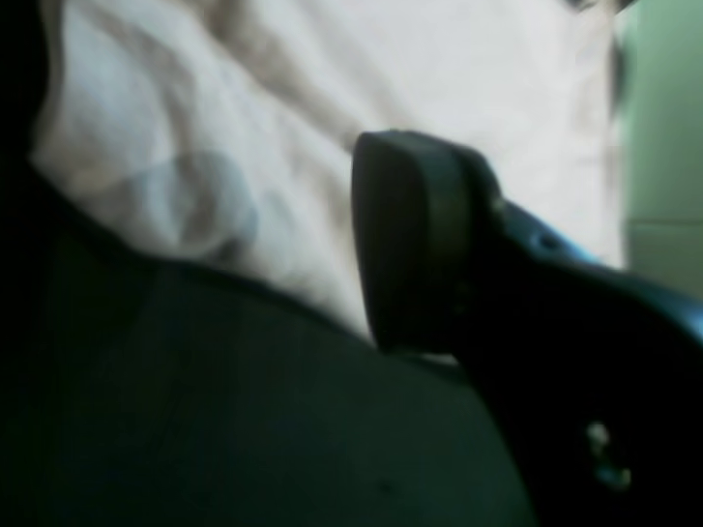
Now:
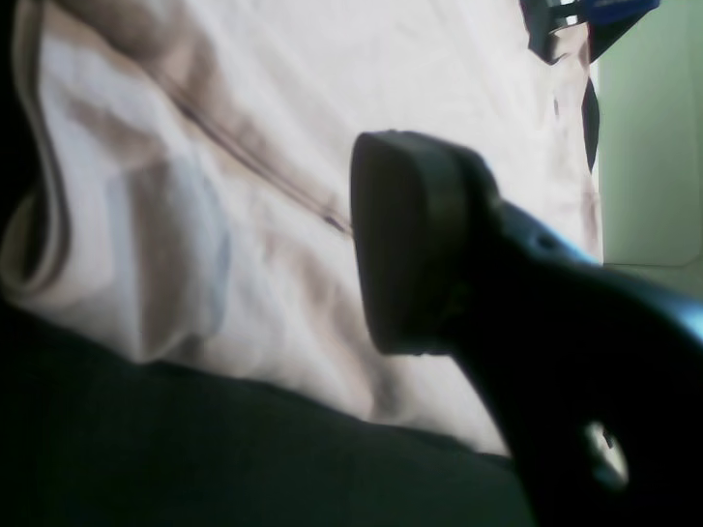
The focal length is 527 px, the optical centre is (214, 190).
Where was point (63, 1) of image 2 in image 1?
out of view
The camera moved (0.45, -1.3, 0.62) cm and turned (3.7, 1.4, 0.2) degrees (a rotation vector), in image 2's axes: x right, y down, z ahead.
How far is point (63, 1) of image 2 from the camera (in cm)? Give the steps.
Match in image 1: out of view, so can't triangulate
Estimated depth ≈ 12.2 cm
